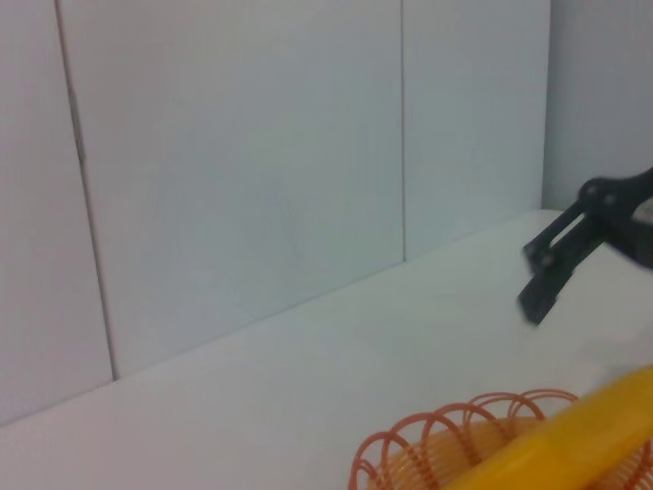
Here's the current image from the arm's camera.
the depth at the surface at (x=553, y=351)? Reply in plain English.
The surface at (x=553, y=351) sits about 53.0 centimetres away.
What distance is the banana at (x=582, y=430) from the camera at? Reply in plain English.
About 31.1 centimetres.
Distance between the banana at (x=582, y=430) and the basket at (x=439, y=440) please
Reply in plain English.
It comes to 7.5 centimetres.
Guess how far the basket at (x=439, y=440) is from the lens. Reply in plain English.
34.8 centimetres.
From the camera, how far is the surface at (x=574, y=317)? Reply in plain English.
About 59.4 centimetres from the camera.
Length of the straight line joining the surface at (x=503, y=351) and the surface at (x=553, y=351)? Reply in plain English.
I get 4.1 centimetres.
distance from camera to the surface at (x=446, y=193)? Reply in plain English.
I'd estimate 82.4 centimetres.
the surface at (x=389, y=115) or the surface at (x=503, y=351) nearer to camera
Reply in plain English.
The surface at (x=503, y=351), by the look of it.
